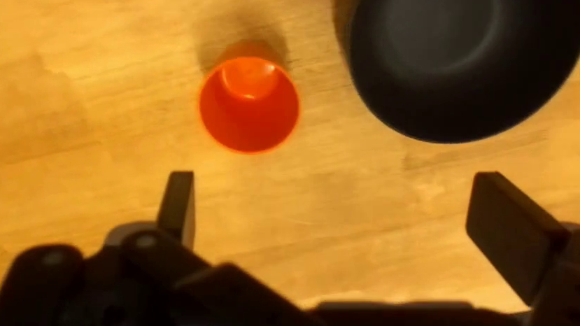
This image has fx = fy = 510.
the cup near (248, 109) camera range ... 44 centimetres.
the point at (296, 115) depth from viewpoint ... 38 centimetres.
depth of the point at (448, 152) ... 50 centimetres.
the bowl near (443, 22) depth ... 43 centimetres.
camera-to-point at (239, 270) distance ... 10 centimetres.
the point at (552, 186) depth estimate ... 53 centimetres.
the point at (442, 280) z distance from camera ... 58 centimetres.
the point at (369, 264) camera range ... 56 centimetres.
